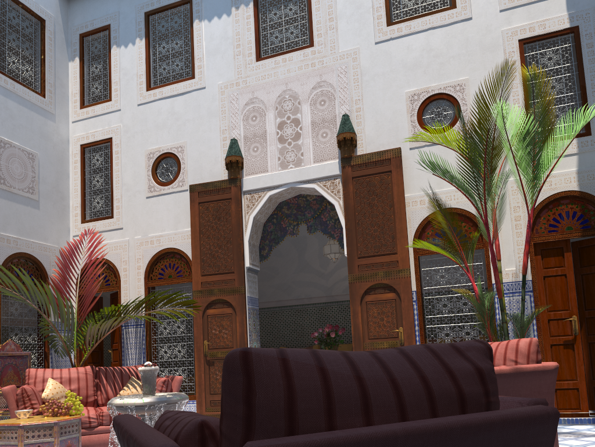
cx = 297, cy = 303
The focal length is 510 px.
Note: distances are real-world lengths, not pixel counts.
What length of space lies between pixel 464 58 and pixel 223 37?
2580mm

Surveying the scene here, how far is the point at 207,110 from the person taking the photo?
5.54m

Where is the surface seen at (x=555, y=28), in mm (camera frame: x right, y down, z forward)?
(2223, -2365, 4381)

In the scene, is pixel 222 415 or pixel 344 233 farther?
pixel 344 233

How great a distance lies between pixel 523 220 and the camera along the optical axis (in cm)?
435

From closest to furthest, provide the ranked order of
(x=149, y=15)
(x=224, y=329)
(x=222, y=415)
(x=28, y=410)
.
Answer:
(x=222, y=415) < (x=28, y=410) < (x=224, y=329) < (x=149, y=15)

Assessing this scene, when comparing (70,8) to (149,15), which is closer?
(149,15)

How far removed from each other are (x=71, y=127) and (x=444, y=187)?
178 inches

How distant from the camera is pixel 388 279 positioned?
4.65 meters

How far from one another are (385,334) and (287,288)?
310 cm

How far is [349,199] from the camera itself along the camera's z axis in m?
4.83

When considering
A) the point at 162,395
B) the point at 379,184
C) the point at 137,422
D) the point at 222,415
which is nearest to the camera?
the point at 222,415

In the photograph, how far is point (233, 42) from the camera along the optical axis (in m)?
5.49

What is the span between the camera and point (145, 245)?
18.6 ft

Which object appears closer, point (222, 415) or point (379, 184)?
point (222, 415)

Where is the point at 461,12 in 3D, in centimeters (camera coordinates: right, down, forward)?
(150, -267, 467)

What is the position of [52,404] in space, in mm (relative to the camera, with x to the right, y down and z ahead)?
(-1766, 724, 3661)

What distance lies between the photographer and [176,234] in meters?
5.55

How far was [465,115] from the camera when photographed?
4586 millimetres

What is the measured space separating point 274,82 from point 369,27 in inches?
42.2

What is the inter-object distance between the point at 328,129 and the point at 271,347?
3527mm

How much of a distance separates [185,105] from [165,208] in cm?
116

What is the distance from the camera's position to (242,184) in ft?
17.4
